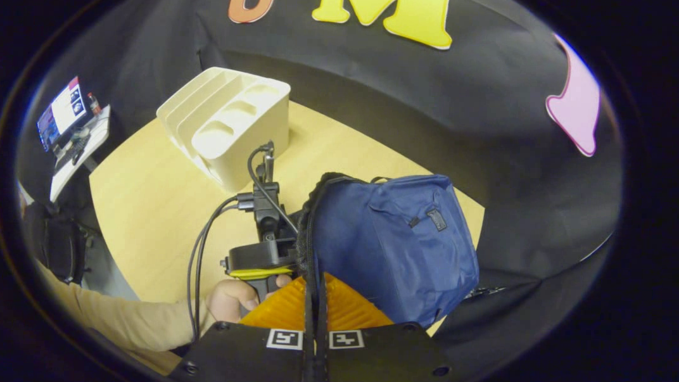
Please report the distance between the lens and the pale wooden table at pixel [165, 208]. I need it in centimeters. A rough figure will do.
38
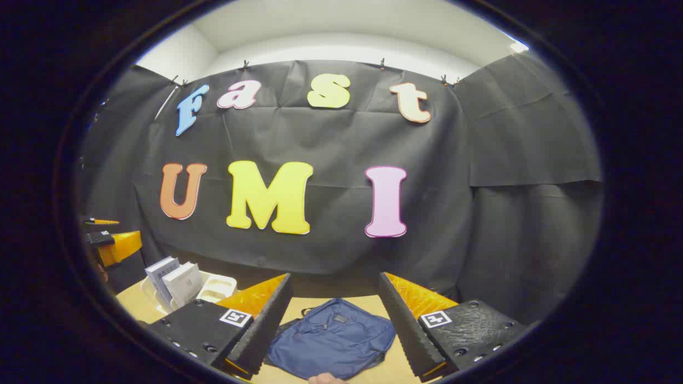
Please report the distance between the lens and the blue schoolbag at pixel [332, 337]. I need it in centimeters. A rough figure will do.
34
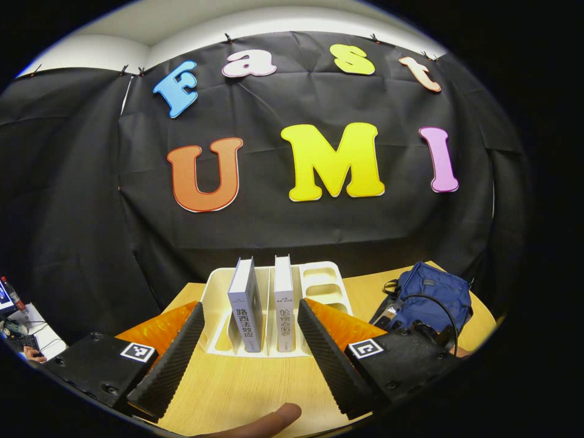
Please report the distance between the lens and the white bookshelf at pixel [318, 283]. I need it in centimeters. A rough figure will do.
43
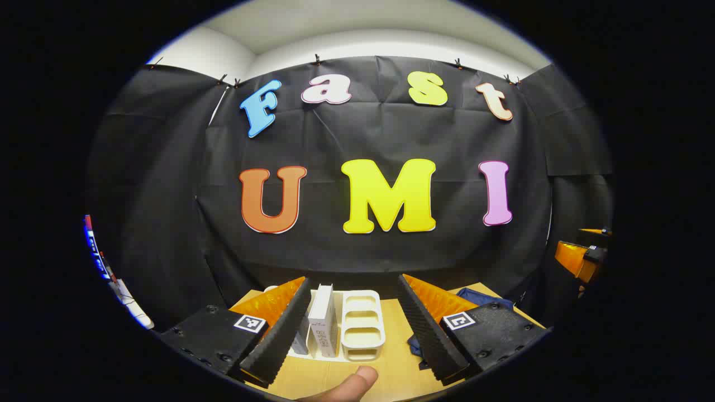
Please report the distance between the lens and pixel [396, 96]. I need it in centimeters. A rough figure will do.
58
